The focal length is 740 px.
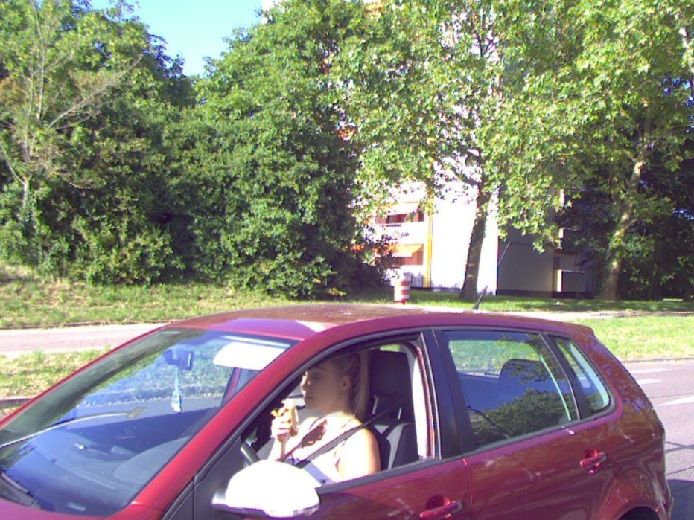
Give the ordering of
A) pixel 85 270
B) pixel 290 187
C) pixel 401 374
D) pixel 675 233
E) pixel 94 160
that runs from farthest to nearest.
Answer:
pixel 675 233 → pixel 290 187 → pixel 94 160 → pixel 85 270 → pixel 401 374

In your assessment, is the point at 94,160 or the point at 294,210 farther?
the point at 294,210

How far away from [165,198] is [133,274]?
2.79 meters

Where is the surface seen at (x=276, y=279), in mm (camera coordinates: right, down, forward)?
(-2094, 550, 21857)

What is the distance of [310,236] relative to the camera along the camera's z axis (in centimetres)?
2365

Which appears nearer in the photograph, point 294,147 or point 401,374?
point 401,374

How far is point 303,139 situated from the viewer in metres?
23.2

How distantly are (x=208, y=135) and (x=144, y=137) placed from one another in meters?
2.91

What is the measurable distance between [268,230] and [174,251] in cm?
297

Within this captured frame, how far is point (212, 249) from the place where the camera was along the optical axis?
21.9 metres

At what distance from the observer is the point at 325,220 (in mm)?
23865

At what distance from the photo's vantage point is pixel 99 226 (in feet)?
66.8

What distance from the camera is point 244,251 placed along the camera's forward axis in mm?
22226

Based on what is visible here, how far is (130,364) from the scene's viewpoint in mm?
3061

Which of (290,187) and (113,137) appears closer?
(113,137)

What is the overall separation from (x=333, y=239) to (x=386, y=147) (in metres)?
3.56

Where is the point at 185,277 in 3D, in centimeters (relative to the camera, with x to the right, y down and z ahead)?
(-471, 50, 2140)

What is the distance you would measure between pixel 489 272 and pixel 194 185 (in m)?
26.9

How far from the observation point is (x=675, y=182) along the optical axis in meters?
41.2

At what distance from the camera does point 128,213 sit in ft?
70.0

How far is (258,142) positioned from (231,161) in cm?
142

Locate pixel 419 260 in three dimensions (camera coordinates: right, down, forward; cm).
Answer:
(496, 7, 5103)

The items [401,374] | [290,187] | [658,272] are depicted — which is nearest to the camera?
[401,374]
